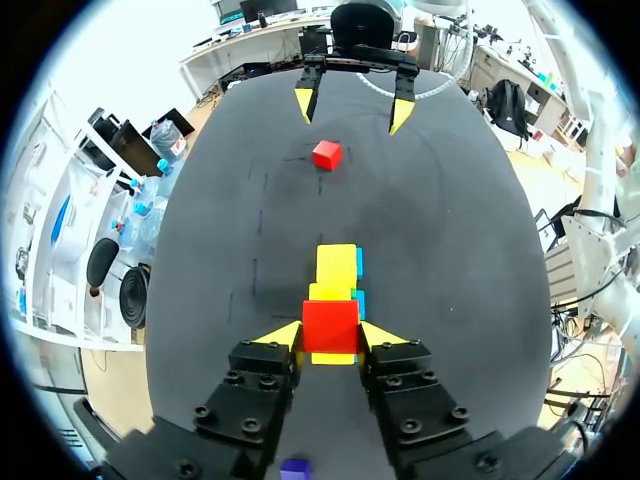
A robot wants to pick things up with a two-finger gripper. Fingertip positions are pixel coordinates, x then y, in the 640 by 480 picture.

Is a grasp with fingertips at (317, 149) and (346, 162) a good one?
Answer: Yes

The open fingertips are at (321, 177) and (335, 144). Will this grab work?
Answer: Yes

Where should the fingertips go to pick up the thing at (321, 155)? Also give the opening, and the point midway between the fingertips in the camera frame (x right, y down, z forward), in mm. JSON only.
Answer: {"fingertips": [[311, 176], [353, 150]], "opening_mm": 80, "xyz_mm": [6, -121, 295]}

